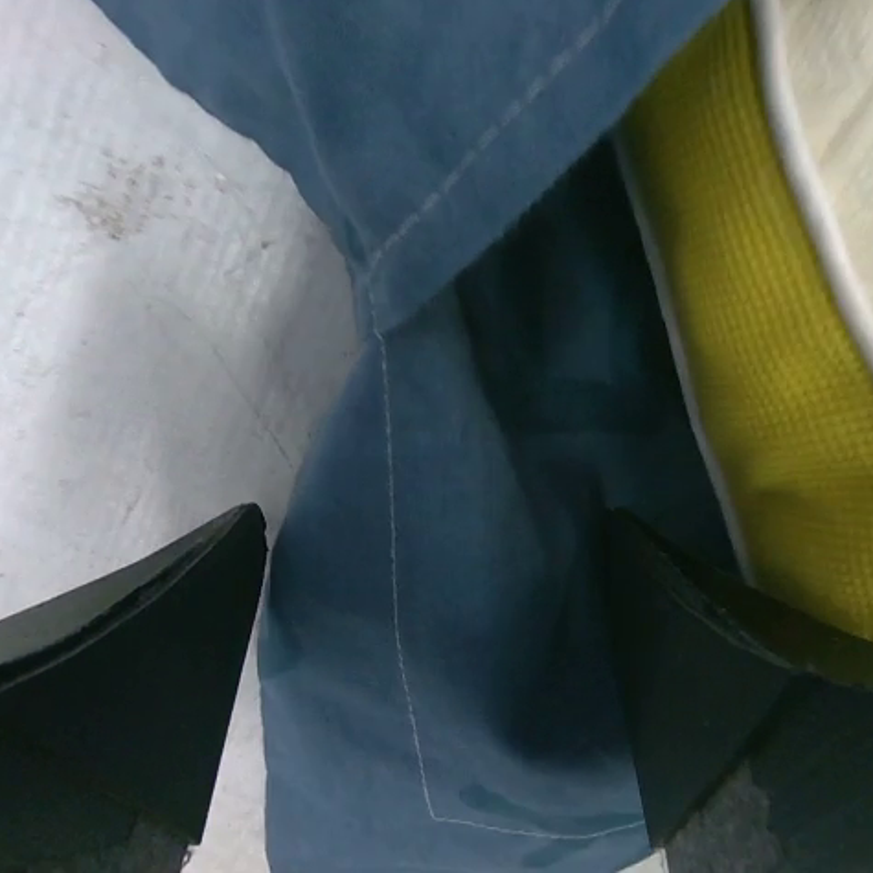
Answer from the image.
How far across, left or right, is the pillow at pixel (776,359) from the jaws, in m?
right by 0.045
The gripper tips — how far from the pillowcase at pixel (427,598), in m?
0.027
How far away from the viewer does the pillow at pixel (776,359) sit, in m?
0.091
